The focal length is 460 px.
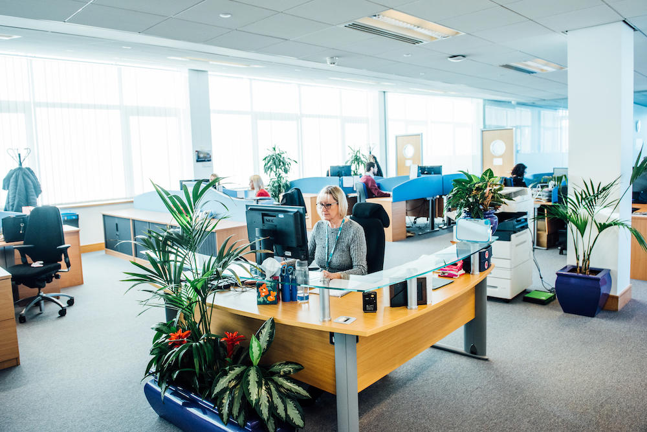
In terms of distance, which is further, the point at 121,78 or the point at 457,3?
the point at 121,78

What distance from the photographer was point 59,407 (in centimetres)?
278

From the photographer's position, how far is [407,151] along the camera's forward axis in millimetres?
11453

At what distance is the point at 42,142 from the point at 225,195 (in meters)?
3.41

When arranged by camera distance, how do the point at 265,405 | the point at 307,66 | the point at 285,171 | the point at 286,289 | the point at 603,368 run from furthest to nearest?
the point at 285,171 > the point at 307,66 > the point at 603,368 > the point at 286,289 > the point at 265,405

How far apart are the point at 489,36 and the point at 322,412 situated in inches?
171

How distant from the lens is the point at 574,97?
424cm

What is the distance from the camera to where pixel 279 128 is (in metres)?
10.1

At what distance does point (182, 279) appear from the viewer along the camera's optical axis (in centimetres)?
265

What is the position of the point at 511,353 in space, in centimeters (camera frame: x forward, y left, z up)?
(332, -135, -98)

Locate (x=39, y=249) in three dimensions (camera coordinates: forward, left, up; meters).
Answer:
(4.50, 2.76, -0.32)

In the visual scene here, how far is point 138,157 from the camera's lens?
8.08 metres

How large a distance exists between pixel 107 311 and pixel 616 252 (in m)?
4.79

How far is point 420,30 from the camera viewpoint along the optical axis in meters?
5.12

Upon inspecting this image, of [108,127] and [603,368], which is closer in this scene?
[603,368]

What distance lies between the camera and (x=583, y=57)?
424 centimetres

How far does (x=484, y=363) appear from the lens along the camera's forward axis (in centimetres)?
317

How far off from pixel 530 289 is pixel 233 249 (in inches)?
139

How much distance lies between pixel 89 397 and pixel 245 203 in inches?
128

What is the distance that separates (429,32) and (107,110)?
542 cm

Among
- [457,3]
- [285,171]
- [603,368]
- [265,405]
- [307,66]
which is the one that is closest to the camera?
[265,405]

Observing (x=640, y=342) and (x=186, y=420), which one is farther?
(x=640, y=342)

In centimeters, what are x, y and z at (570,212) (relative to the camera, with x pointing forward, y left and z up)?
(411, -220, 3)
